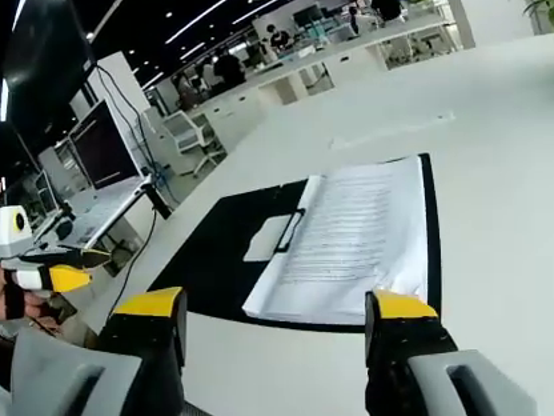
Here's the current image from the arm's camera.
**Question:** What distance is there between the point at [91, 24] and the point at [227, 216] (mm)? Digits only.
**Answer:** 4041

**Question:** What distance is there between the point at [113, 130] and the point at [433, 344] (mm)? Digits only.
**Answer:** 736

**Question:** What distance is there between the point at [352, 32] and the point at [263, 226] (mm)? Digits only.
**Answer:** 4307

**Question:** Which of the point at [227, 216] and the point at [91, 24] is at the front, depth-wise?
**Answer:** point at [227, 216]

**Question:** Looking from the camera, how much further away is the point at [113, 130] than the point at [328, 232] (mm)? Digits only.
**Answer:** 218

